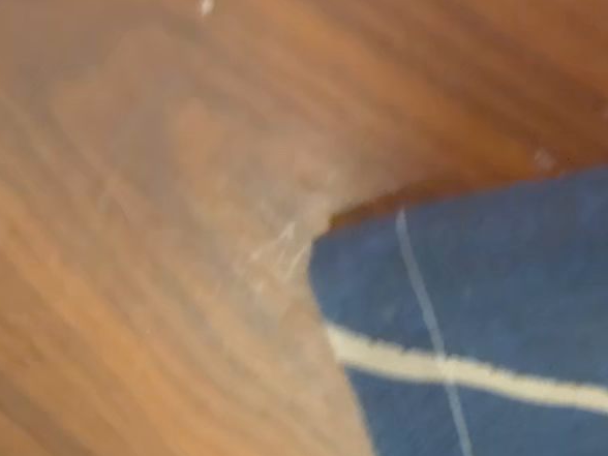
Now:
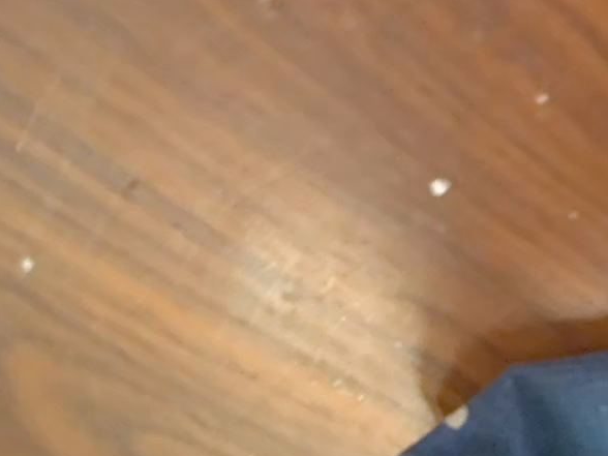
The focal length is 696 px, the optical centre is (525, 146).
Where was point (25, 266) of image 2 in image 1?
[203, 6]
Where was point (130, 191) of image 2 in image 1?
out of view
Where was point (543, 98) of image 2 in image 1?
out of view
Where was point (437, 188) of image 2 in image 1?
out of view
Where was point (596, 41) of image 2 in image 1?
out of view
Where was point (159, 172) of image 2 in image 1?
out of view
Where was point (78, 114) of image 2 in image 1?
out of view
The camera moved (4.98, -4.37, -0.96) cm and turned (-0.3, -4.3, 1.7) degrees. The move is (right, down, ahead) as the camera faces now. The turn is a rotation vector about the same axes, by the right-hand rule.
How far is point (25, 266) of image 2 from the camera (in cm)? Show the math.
Same point in image 1: (203, 6)
Lens distortion: small, but non-square pixels can throw off triangulation
Depth: about 13.5 cm
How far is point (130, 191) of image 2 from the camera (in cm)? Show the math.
Same point in image 1: out of view, so can't triangulate
Depth: about 13.2 cm
